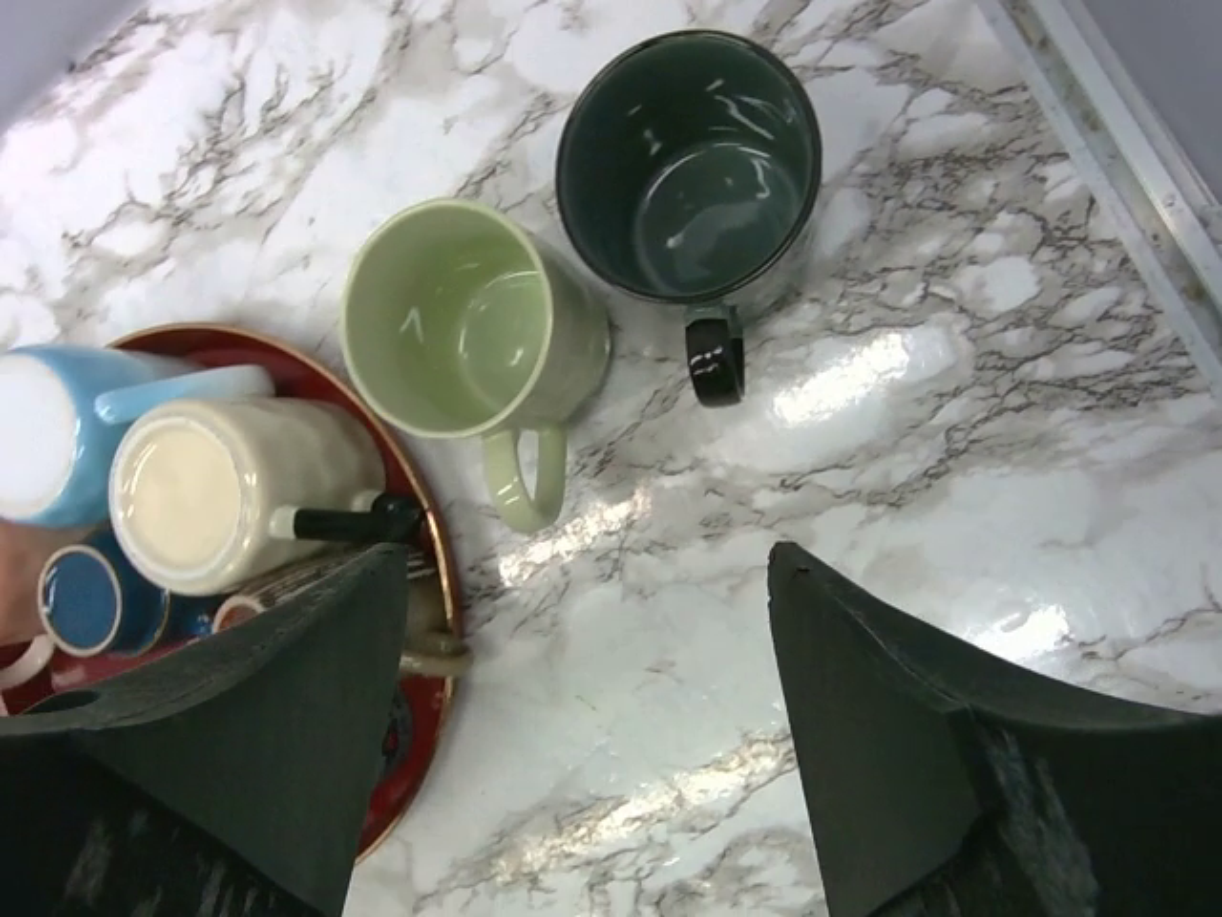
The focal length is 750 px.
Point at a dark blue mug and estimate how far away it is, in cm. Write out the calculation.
Position in the image: (100, 606)
Edges: (47, 566), (167, 639)
Apparent size = sqrt((167 - 47)^2 + (639 - 566)^2) = 140 px
Real size: about 6.1 cm
Distance = focal length * real size / apparent size = 750 * 6.1 / 140 = 32.7 cm
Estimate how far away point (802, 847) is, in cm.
33.1
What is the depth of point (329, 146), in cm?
38.5
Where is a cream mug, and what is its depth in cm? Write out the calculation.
Position in the image: (210, 476)
Edges: (207, 401), (278, 566)
Apparent size = sqrt((278 - 207)^2 + (566 - 401)^2) = 180 px
Real size: about 7.4 cm
Distance = focal length * real size / apparent size = 750 * 7.4 / 180 = 30.8 cm
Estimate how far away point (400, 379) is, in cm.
30.4
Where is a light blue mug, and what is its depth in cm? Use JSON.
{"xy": [69, 400], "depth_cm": 31.9}
